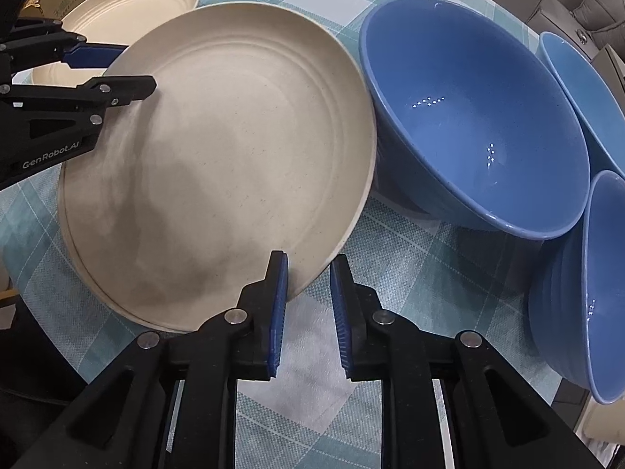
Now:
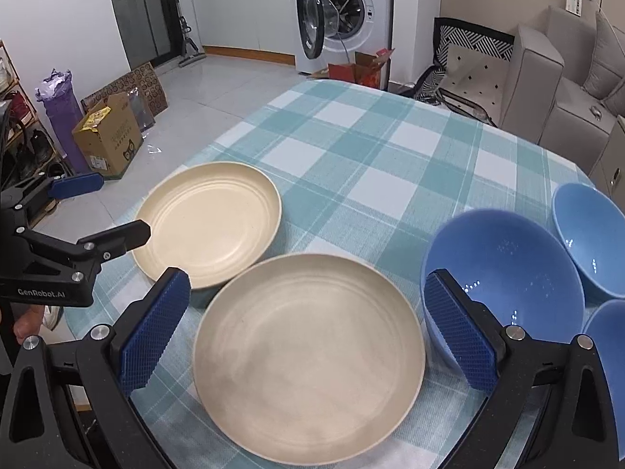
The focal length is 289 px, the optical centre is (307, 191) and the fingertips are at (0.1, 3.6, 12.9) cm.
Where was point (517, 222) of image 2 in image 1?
[491, 29]
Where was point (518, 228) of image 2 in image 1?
[493, 38]
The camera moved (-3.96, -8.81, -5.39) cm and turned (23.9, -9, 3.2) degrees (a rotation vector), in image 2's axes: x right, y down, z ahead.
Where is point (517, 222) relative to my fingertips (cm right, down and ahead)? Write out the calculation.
Match in image 1: (491, 29)
Lens distortion: too large to triangulate
Estimated depth ≈ 22.5 cm
Right of the camera ≈ 20.4 cm
Down from the camera ≈ 3.0 cm
From the fingertips = (right, down, depth) − fingertips = (20.4, 3.0, 22.5) − (0.1, 3.6, 12.9) = (20.3, -0.6, 9.6) cm
Between the fingers? no
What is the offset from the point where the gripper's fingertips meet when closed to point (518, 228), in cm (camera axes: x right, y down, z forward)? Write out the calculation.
Match in image 1: (493, 38)
Lens distortion: too large to triangulate
Estimated depth ≈ 22.4 cm
Right of the camera ≈ 20.5 cm
Down from the camera ≈ 3.5 cm
From the fingertips = (right, down, depth) − fingertips = (20.5, 3.5, 22.4) − (0.1, 3.6, 12.9) = (20.4, -0.1, 9.5) cm
Between the fingers? no
